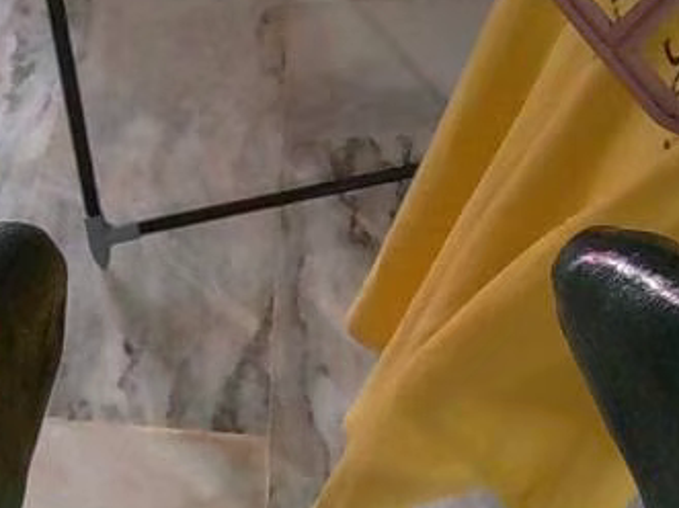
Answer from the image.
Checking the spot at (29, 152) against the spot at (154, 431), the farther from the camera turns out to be the spot at (29, 152).
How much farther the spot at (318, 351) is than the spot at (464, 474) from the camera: 45.8 cm.
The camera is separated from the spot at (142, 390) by 82.0 cm.
